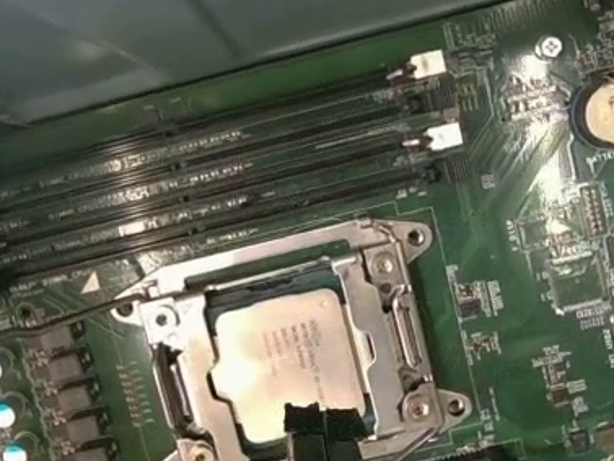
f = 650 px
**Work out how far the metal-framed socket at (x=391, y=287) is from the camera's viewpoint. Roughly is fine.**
I'd estimate 0.20 m.

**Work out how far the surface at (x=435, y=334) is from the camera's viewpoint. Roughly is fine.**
I'd estimate 0.21 m.

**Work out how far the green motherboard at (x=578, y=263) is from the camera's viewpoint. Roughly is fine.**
I'd estimate 0.21 m.

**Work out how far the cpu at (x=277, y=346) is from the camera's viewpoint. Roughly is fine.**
I'd estimate 0.20 m.

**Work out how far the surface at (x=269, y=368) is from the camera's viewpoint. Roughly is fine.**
I'd estimate 0.20 m.

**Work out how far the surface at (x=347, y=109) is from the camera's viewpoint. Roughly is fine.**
I'd estimate 0.20 m.

